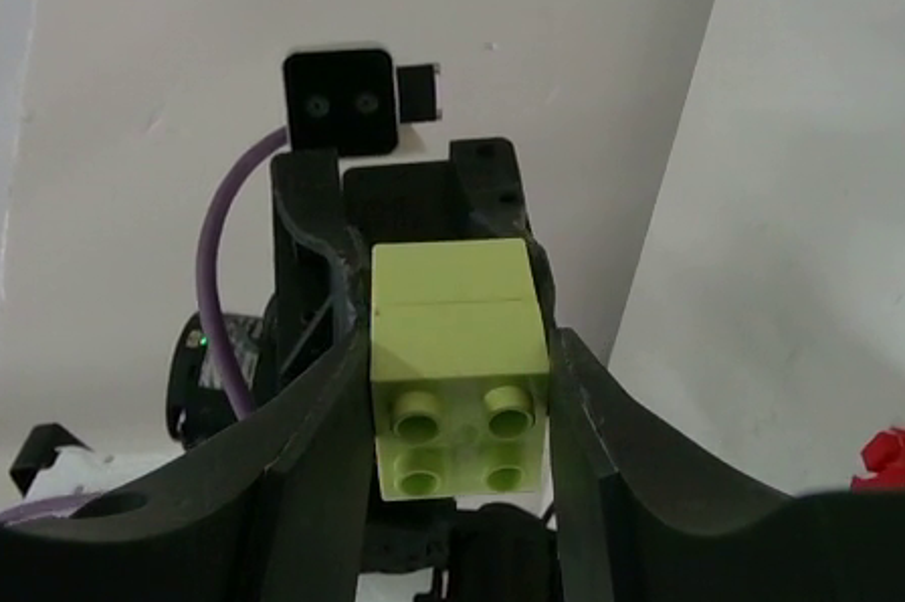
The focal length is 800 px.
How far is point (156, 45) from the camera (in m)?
0.676
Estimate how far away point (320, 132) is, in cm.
29.9
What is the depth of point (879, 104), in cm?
38.8
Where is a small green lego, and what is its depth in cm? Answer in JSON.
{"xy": [459, 338], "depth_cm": 14.3}
